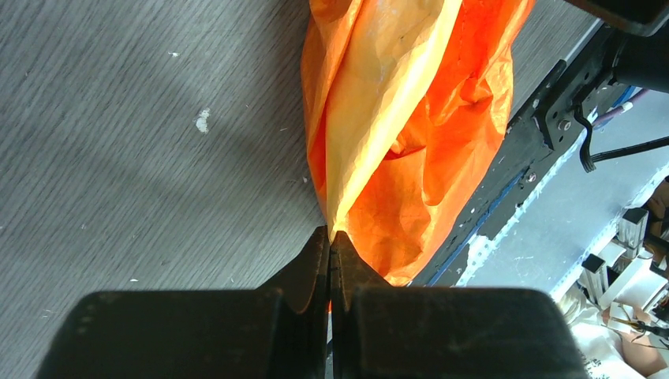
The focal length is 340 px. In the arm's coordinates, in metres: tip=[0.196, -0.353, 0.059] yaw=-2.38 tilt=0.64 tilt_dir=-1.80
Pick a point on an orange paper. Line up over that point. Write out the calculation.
Orange paper: pixel (407, 66)
Where the gripper would land: (284, 188)
Error right in the image ≈ 0.015 m
Error up in the image ≈ 0.071 m
Image right, in the arm's axes = (cos(yaw), sin(yaw)) = (cos(-2.38), sin(-2.38)) = (-0.724, -0.690)
Image up, in the arm's axes = (-sin(yaw), cos(yaw)) = (0.690, -0.724)
Move = error right × image right + error up × image up = 0.015 × (-0.724, -0.690) + 0.071 × (0.690, -0.724) = (0.038, -0.062) m
New position = tip + move = (0.196, -0.353) + (0.038, -0.062) = (0.234, -0.415) m
Distance to move = √(0.038² + (-0.062)²) = 0.073 m
Lined up before the move (within 0.02 m)? 0.073 ≥ 0.02, so no
